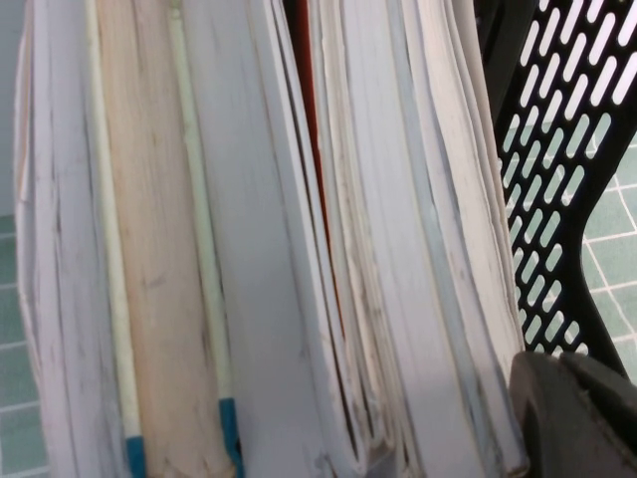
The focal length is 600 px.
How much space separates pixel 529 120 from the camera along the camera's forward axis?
39.0 centimetres

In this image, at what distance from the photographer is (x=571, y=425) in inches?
3.36

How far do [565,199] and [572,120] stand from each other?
51mm

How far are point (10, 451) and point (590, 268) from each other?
45.0 centimetres

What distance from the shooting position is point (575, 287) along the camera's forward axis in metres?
0.372

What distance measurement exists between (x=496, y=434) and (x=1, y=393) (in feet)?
1.224

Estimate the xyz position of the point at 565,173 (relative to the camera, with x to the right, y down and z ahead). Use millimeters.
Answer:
(146, -43, 365)

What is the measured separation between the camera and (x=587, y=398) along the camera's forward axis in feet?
0.308

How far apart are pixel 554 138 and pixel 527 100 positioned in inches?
1.21

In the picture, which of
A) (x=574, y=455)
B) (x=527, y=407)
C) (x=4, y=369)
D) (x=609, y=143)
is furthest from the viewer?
(x=4, y=369)

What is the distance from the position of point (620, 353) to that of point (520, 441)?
42.5cm

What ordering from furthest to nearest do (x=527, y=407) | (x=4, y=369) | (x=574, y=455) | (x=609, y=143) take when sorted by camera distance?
(x=4, y=369), (x=609, y=143), (x=527, y=407), (x=574, y=455)

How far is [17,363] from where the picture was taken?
1.316 ft

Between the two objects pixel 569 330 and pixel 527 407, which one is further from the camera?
pixel 569 330

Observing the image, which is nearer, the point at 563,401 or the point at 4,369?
the point at 563,401

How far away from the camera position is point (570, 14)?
0.333m

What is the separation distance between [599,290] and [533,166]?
0.554ft

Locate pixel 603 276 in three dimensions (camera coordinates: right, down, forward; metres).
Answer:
(0.235, 0.025, 0.508)

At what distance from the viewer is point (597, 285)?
502 millimetres

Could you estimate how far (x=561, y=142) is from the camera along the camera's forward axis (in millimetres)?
366

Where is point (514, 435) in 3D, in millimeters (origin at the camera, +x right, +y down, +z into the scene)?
(33, 33, 105)

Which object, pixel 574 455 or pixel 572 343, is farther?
pixel 572 343

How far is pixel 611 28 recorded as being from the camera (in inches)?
12.34
